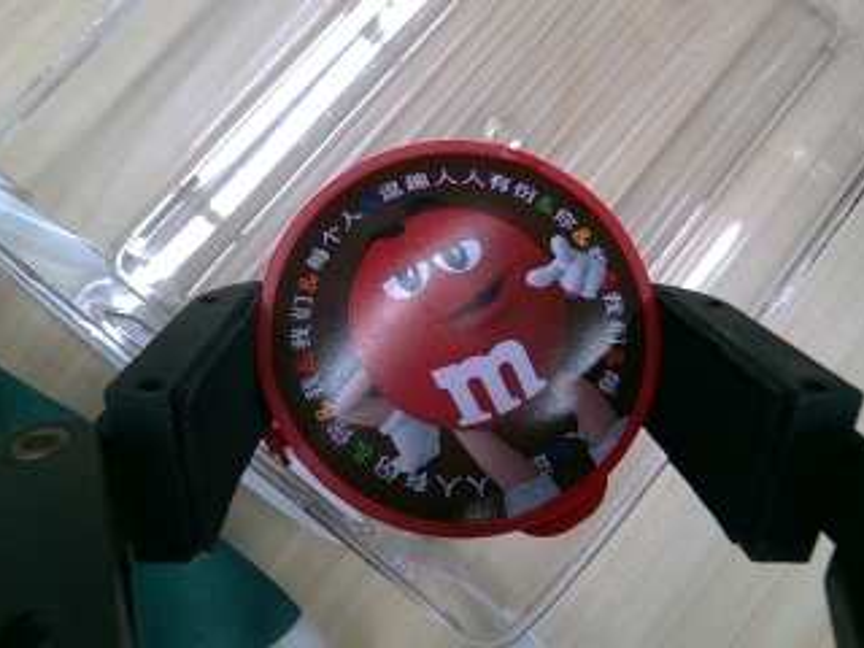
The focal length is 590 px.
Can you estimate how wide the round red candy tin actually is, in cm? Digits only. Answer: 6.3
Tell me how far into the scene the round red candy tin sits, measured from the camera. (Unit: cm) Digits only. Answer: 9.0
